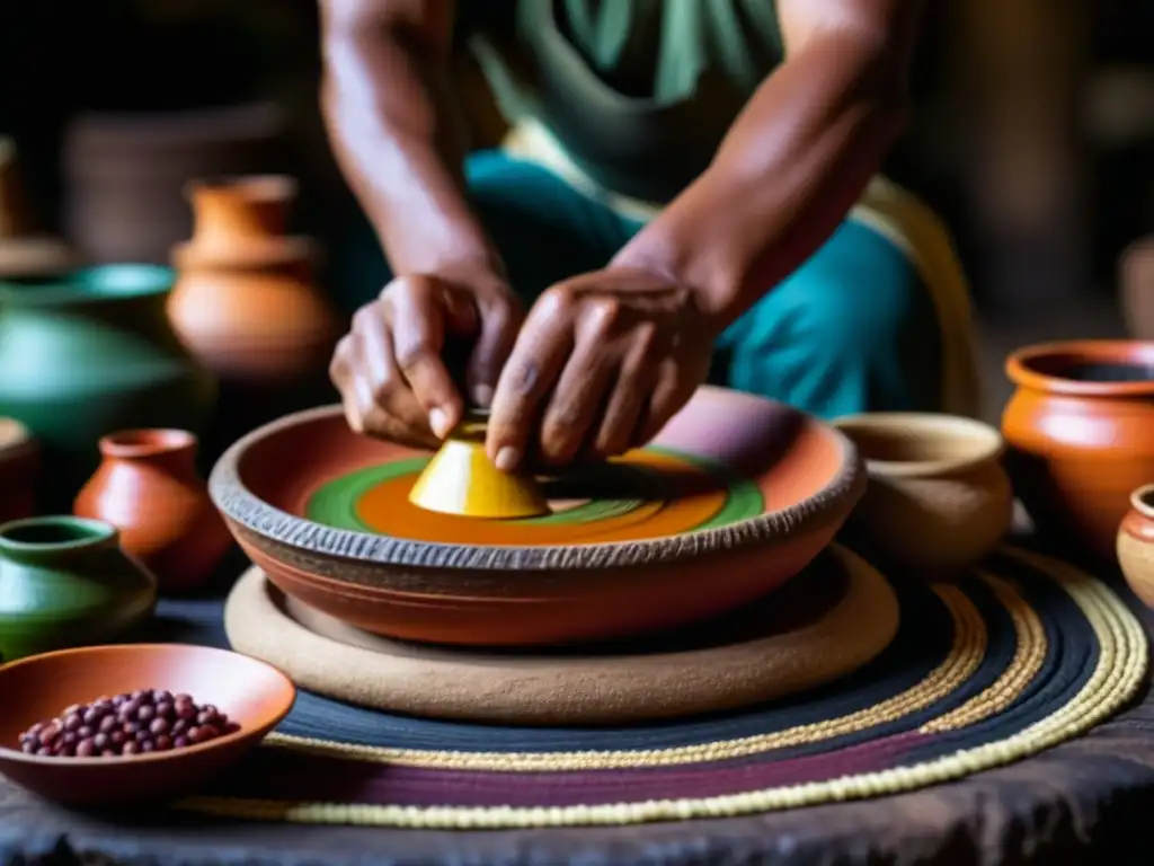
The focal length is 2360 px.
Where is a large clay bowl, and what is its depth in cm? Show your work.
Location: (523, 568)
Edge pixels: (241, 545), (846, 513)
Apparent size = sqrt((846 - 241)**2 + (545 - 513)**2) = 606 px
Real size ~ 32.4 cm
Distance = focal length * real size / apparent size = 2360 * 32.4 / 606 = 126.2 cm
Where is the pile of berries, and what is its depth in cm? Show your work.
Location: (126, 725)
Edge pixels: (19, 736), (239, 725)
Apparent size = sqrt((239 - 19)**2 + (736 - 725)**2) = 220 px
Real size ~ 10.9 cm
Distance = focal length * real size / apparent size = 2360 * 10.9 / 220 = 116.9 cm
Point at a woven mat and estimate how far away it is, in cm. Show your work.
Location: (735, 763)
Edge pixels: (182, 805), (1144, 653)
Apparent size = sqrt((1144 - 182)**2 + (805 - 653)**2) = 974 px
Real size ~ 50.7 cm
Distance = focal length * real size / apparent size = 2360 * 50.7 / 974 = 122.8 cm
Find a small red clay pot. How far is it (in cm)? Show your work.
Location: (249, 286)
Edge pixels: (224, 180), (275, 383)
Apparent size = sqrt((275 - 224)**2 + (383 - 180)**2) = 209 px
Real size ~ 16.1 cm
Distance = focal length * real size / apparent size = 2360 * 16.1 / 209 = 181.8 cm
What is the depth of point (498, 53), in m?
1.908
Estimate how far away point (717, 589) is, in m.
1.259
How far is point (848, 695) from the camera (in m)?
1.281
